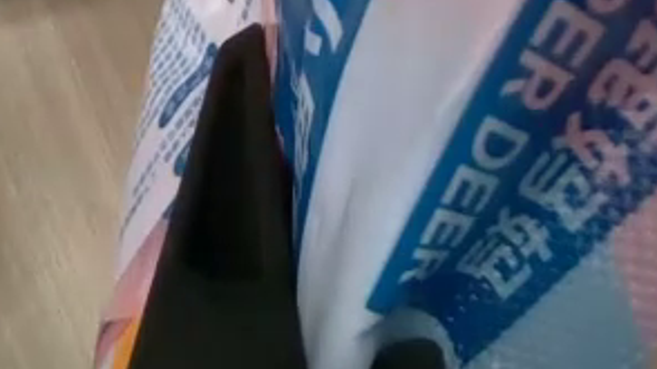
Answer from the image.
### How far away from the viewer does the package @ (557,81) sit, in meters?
0.054 meters

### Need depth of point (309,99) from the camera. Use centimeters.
7.5 centimeters

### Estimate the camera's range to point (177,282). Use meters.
0.079 meters

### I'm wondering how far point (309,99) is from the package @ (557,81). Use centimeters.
2.8 centimeters

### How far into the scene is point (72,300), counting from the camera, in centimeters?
45.1 centimeters

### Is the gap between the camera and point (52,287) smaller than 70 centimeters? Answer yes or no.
Yes

